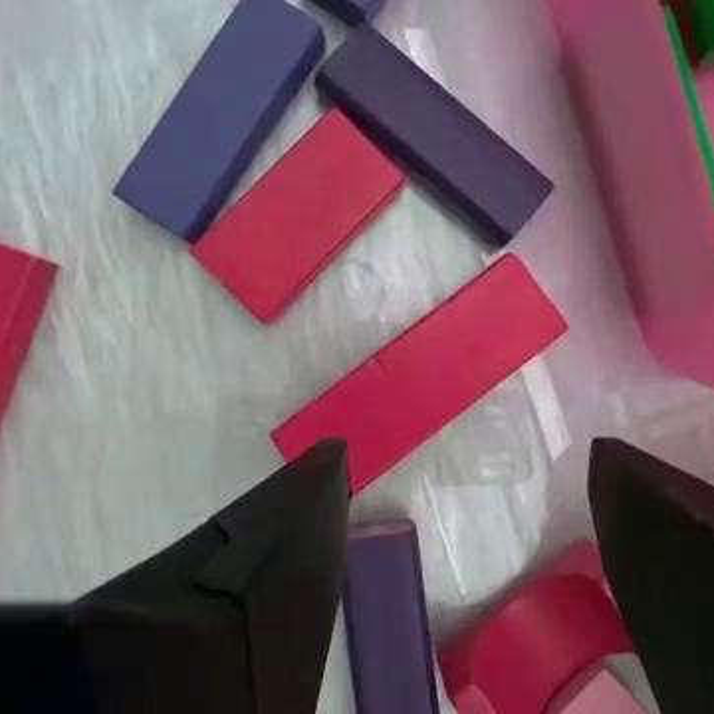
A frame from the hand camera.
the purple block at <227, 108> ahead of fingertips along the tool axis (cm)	10.3
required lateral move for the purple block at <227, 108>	left
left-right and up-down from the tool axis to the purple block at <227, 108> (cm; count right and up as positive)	[-6.3, 5.7]
